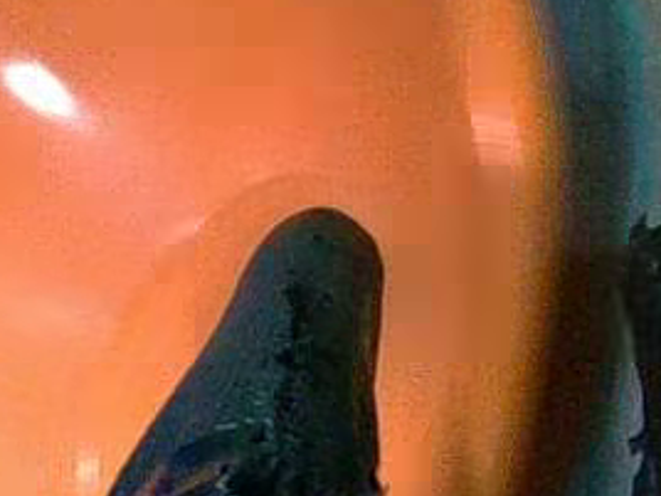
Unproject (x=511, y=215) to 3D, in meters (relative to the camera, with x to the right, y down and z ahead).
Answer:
(0.018, -0.003, 0.101)

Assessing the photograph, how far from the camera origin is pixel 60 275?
23.3cm

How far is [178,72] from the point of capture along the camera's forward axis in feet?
0.705

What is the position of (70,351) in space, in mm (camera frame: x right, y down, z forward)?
(-56, 22, 230)

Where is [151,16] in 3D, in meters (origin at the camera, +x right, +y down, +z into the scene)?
(-0.038, -0.049, 0.214)

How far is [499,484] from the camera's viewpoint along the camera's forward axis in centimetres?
9.4

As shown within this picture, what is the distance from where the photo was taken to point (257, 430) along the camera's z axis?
6.8 centimetres

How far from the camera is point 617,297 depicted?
96 millimetres

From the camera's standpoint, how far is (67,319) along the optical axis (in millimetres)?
231

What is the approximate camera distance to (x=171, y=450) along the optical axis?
0.225ft

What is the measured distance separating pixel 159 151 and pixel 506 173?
13.3 cm

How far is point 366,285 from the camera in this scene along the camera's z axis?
0.090 m

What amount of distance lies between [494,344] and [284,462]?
0.118ft

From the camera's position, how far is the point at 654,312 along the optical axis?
0.083 metres

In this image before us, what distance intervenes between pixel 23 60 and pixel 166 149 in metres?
0.042
